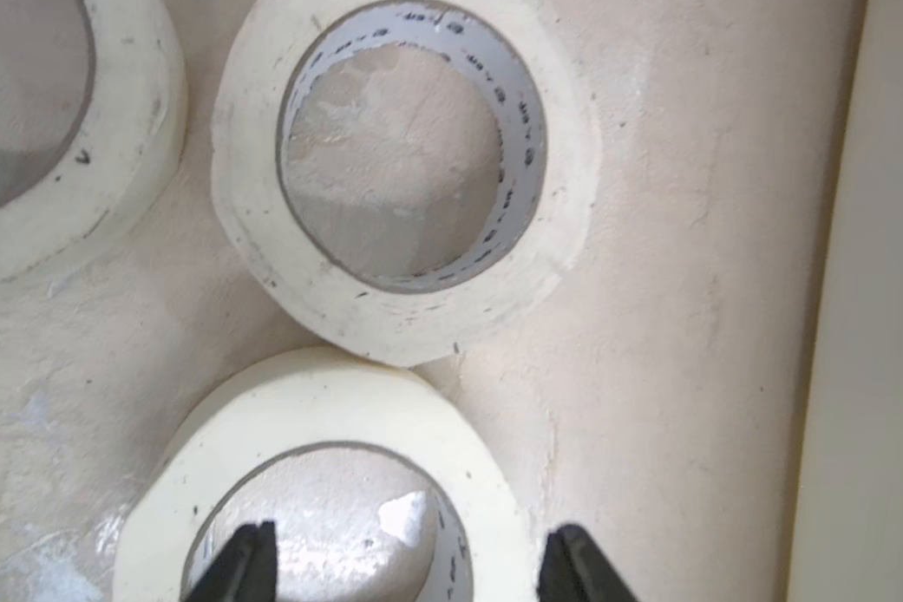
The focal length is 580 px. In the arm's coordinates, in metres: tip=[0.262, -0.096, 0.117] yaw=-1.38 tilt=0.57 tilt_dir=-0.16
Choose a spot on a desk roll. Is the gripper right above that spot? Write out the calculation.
Desk roll: pixel (330, 405)
Spot straight below the gripper: (365, 435)
Error right in the picture ≈ -0.010 m
Error up in the picture ≈ 0.009 m
Picture right, in the arm's axes = (cos(yaw), sin(yaw)) = (cos(-1.38), sin(-1.38)) = (0.190, -0.982)
Picture up, in the arm's axes = (-sin(yaw), cos(yaw)) = (0.982, 0.190)
Move = error right × picture right + error up × picture up = -0.010 × (0.190, -0.982) + 0.009 × (0.982, 0.190) = (0.007, 0.012) m
Target = tip + move = (0.262, -0.096) + (0.007, 0.012) = (0.269, -0.084) m
Distance to move = √(0.007² + 0.012²) = 0.014 m
Lined up (within 0.02 m)? 0.014 < 0.02, so yes
